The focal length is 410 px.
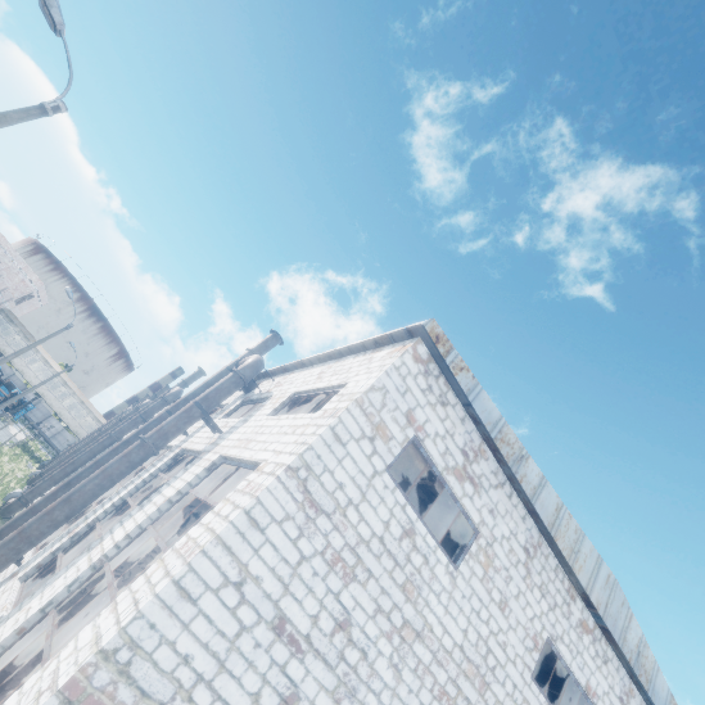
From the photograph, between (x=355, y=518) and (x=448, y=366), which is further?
(x=448, y=366)

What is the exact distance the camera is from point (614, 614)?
1111 centimetres

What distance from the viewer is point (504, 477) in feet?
32.6

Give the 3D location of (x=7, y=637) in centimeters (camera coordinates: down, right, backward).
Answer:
(531, -638, -780)

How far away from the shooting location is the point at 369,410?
8100mm

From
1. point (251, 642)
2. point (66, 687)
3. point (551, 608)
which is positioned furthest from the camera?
point (551, 608)

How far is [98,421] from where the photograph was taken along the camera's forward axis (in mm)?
54603

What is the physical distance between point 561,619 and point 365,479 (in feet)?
23.6

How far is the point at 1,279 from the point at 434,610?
175 ft

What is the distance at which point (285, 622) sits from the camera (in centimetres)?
660

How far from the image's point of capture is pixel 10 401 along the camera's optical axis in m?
44.4

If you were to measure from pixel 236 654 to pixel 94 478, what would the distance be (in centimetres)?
681

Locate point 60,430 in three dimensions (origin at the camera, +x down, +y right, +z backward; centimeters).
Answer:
(1359, -4943, -7143)

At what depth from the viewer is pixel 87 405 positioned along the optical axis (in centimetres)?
5440

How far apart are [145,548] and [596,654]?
12.0 metres

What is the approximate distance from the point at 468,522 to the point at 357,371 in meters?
4.18

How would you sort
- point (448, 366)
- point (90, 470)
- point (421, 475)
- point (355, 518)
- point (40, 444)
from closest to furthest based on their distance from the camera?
1. point (355, 518)
2. point (448, 366)
3. point (421, 475)
4. point (90, 470)
5. point (40, 444)

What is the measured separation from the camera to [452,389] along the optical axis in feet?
31.0

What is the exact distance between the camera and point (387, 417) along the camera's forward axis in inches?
327

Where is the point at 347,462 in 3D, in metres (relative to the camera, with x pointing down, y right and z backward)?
(2.09, -0.08, -7.66)

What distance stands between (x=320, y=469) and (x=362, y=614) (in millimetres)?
2718

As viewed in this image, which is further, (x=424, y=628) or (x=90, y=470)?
(x=90, y=470)

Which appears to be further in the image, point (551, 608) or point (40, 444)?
point (40, 444)
